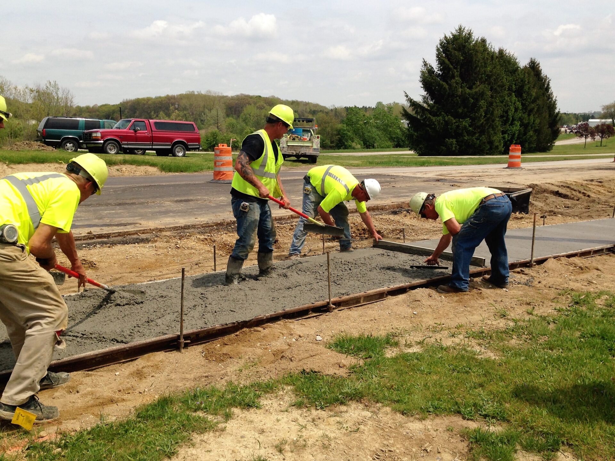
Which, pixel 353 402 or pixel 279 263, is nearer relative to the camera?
pixel 353 402

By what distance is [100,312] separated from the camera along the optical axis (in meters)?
4.86

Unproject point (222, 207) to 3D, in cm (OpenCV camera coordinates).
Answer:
(-192, -51, 1175)

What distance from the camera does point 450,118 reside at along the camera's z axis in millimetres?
36719

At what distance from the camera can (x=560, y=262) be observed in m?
7.32

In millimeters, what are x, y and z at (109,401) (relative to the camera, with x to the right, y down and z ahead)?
(-1354, 1168, 3564)

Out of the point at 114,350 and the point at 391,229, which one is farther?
the point at 391,229

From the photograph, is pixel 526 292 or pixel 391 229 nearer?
pixel 526 292

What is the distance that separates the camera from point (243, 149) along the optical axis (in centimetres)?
561

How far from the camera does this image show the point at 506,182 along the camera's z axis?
17.7 meters

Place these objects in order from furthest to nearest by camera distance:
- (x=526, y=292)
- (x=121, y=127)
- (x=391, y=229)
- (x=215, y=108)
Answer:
(x=215, y=108)
(x=121, y=127)
(x=391, y=229)
(x=526, y=292)

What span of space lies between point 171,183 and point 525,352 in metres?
12.8

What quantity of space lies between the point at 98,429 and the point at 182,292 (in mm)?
1333

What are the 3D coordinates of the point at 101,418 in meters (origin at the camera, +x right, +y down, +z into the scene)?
(-1.28, 1.17, 3.26)

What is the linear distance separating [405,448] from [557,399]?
1232 millimetres

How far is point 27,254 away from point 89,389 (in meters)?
1.13

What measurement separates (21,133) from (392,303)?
90.4 feet

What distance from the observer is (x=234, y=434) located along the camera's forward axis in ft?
10.3

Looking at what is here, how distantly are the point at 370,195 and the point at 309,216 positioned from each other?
1.06 meters

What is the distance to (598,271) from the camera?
7047 millimetres

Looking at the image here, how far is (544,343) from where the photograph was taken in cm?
455

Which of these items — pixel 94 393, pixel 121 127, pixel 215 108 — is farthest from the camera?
pixel 215 108

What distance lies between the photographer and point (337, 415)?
3.37 m
